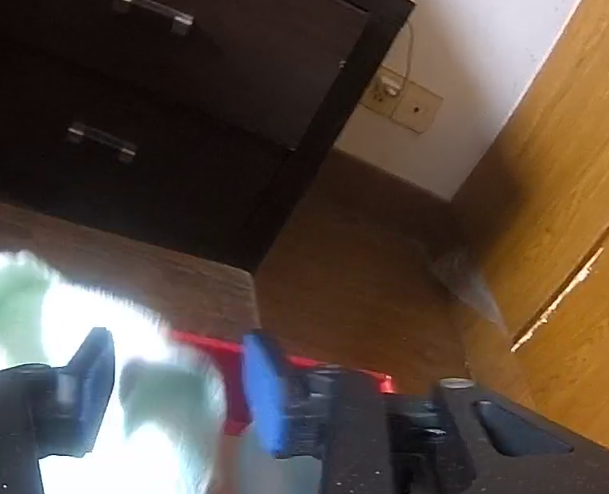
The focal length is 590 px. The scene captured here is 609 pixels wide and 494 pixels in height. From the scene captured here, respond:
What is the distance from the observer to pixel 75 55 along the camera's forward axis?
2.038 feet

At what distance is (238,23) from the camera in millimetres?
619

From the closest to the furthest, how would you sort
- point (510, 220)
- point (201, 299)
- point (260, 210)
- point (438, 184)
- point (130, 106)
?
point (201, 299) < point (130, 106) < point (260, 210) < point (510, 220) < point (438, 184)

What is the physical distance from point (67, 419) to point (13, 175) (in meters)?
0.725

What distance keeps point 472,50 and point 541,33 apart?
0.507 feet

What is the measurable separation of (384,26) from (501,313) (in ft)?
1.867

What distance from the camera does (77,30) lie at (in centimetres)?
60.5

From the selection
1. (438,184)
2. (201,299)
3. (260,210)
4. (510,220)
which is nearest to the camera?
(201,299)

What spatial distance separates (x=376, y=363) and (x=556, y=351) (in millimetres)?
286

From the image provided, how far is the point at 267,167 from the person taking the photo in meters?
0.742

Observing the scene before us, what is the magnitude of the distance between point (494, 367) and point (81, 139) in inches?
29.38

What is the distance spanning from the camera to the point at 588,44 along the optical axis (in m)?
0.968

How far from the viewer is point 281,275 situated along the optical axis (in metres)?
0.962

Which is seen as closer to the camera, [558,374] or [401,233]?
[558,374]

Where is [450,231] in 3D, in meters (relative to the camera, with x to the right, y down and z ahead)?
(0.311, -0.030, 1.239)

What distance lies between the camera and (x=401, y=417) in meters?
0.092

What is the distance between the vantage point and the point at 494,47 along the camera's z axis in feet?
3.547

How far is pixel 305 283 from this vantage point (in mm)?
983

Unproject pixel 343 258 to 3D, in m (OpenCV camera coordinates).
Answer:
(0.071, 0.021, 1.097)

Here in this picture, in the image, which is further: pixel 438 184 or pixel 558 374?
pixel 438 184

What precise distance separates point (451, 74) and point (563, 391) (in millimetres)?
628

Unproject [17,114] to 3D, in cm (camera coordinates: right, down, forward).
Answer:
(-35.2, -16.4, 66.5)

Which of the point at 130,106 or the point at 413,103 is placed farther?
the point at 413,103
